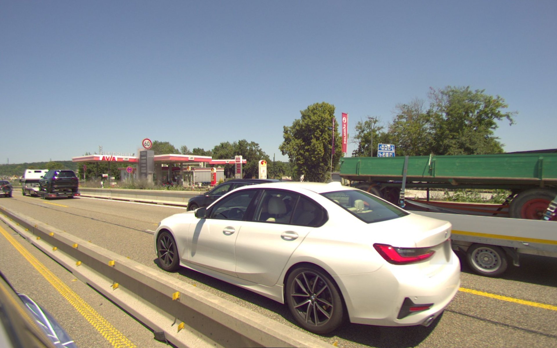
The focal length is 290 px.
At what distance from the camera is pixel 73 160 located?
5216 cm

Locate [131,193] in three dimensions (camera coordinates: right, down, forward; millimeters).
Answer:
(-9894, 1367, 20057)

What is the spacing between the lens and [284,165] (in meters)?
78.0

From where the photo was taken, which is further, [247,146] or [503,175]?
[247,146]

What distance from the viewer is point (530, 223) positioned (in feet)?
12.9

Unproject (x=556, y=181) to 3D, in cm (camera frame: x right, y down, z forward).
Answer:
(418, 11, 429)

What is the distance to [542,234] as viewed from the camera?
13.5 ft

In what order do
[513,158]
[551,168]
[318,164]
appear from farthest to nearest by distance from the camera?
1. [318,164]
2. [513,158]
3. [551,168]

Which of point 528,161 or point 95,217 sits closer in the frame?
point 528,161

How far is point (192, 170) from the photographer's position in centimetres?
5381

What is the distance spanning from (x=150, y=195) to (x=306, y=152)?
67.9ft

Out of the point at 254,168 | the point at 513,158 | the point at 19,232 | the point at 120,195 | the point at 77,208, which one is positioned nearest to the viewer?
the point at 513,158

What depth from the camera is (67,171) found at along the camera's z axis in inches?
894

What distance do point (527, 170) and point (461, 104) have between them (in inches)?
1744

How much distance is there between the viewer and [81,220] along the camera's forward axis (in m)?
10.8

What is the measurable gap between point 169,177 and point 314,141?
26996 millimetres

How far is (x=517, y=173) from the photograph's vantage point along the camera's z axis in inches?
167

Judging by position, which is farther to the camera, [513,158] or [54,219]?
[54,219]

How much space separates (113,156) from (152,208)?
127 ft

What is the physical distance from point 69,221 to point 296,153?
2736 cm

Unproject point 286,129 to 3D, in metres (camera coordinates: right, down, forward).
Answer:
(1.54, -5.49, 37.28)

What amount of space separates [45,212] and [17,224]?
6.54 metres

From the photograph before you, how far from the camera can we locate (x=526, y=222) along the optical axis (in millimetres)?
3952
